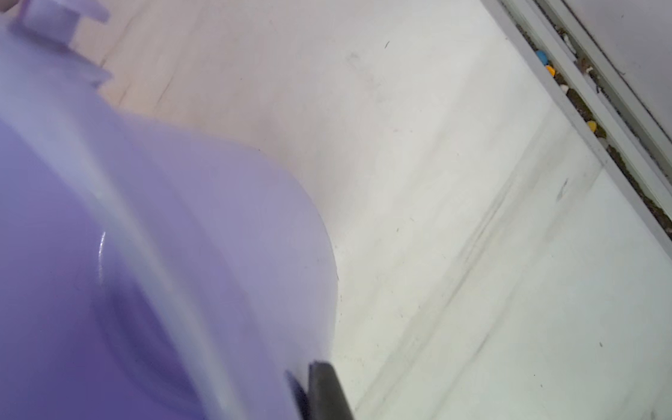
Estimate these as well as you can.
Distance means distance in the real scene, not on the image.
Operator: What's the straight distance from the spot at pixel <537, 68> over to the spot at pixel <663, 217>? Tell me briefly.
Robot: Around 131 mm, point to point.
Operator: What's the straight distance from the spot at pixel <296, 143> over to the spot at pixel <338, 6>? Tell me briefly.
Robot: Around 114 mm, point to point.
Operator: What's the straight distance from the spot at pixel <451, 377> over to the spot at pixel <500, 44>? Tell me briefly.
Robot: Around 233 mm, point to point.
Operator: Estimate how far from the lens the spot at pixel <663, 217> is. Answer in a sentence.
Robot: I'd say 320 mm.
